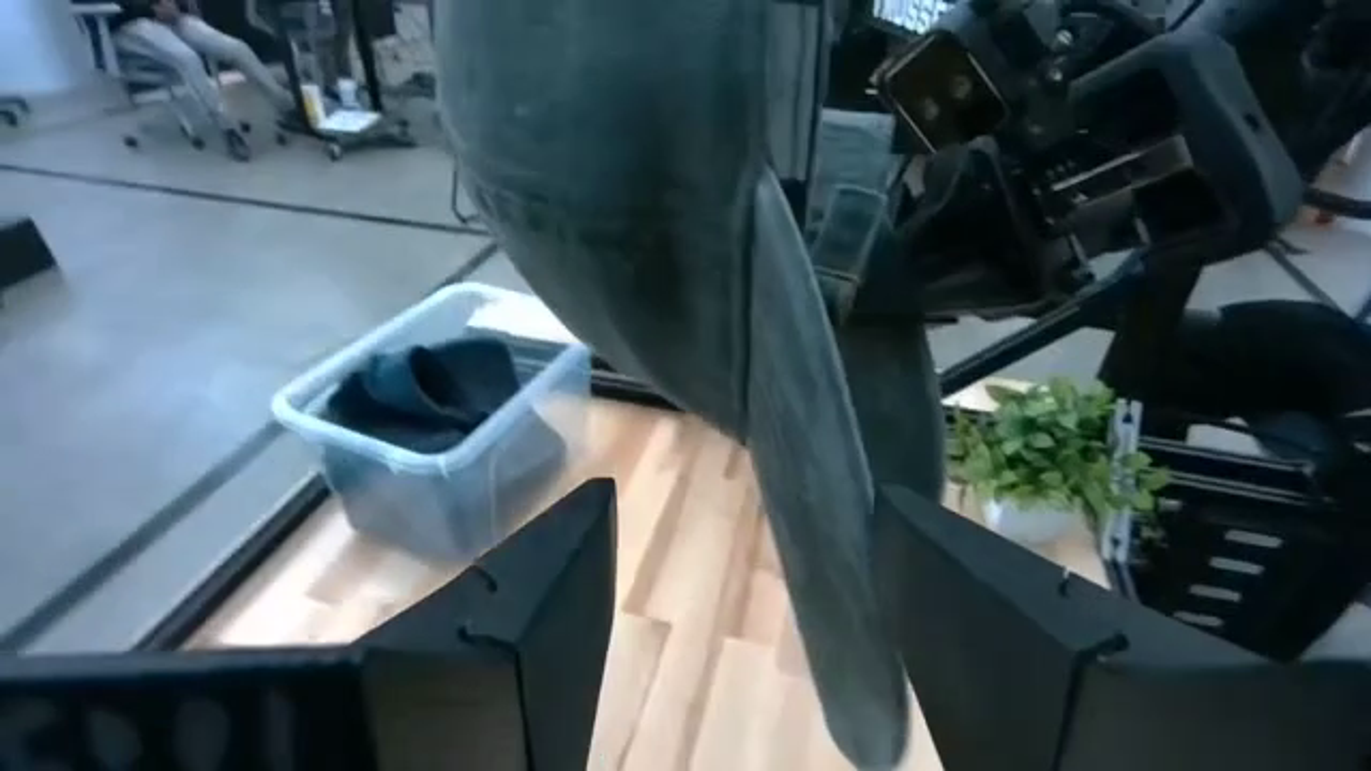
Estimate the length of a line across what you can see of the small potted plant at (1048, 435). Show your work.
Real size ≈ 13.2 cm
Edges: (1036, 386), (1071, 525)
Apparent size = √((1071 - 1036)² + (525 - 386)²) = 143 px
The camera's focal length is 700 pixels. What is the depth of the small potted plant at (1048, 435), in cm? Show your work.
Distance = focal length × real size / apparent size = 700 × 13.2 / 143 = 64.6 cm
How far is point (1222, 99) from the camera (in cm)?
19.0
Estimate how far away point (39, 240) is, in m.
2.753
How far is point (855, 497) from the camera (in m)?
0.137
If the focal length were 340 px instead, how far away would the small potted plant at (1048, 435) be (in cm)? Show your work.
Distance = focal length × real size / apparent size = 340 × 13.2 / 143 = 31.4 cm
